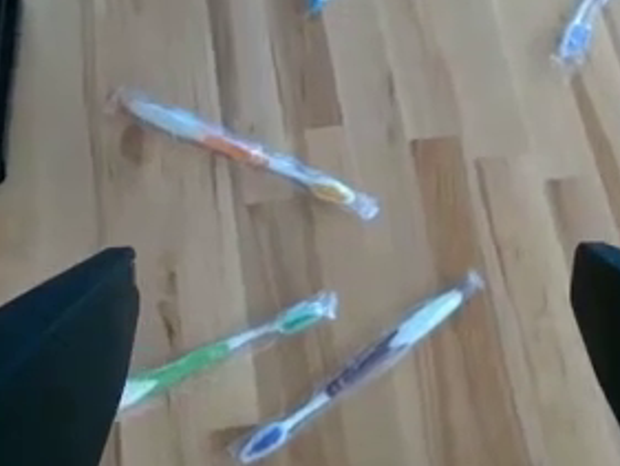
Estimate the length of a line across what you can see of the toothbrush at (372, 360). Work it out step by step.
Real span ≈ 19.6 cm
Edge pixels: (239, 462), (480, 279)
Apparent span = √((480 - 239)² + (462 - 279)²) = 303 px
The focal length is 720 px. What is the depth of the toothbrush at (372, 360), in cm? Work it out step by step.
Depth = focal length · real span / apparent span = 720 · 19.6 / 303 = 46.6 cm
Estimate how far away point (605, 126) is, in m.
0.534
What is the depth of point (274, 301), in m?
0.480
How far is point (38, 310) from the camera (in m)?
0.081
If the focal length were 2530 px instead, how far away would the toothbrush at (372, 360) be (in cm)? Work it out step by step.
Depth = focal length · real span / apparent span = 2530 · 19.6 / 303 = 163.7 cm
